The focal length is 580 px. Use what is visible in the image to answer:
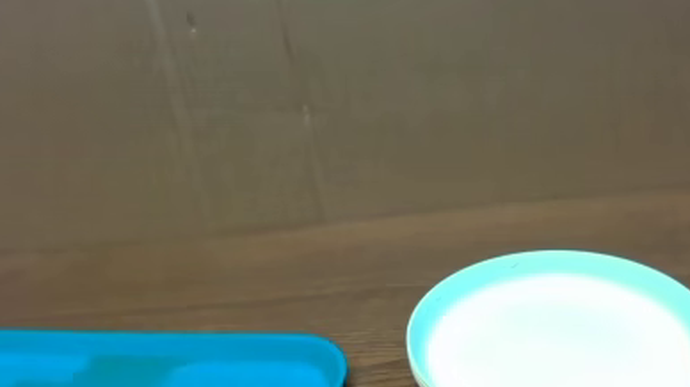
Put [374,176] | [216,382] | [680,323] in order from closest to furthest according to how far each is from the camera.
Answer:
[680,323], [216,382], [374,176]

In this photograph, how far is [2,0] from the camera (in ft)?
2.106

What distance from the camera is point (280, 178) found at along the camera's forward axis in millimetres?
652

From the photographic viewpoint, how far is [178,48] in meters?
0.624

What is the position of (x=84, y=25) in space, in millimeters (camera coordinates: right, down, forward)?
(-280, -180, 635)

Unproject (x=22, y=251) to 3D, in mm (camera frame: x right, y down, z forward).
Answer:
(-424, 77, 756)

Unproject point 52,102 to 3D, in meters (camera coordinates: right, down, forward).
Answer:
(-0.336, -0.104, 0.674)

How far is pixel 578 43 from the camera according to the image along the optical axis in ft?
1.794

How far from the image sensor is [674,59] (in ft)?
1.752

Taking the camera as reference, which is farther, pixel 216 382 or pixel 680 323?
pixel 216 382

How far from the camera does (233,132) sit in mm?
644

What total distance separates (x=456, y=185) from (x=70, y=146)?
17.78 inches

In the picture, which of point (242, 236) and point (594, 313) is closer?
point (594, 313)

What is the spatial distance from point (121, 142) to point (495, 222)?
42.9 cm

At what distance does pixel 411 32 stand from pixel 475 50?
2.54 inches

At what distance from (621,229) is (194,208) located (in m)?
0.459

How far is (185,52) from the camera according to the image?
623mm

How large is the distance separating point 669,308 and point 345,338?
22.3 cm

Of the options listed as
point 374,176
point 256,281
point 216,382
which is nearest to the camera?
point 216,382

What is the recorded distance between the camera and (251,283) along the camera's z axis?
54.5 centimetres

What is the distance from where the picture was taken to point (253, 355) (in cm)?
42.4

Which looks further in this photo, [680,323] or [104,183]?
[104,183]

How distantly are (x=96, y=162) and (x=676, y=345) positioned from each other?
2.034 feet
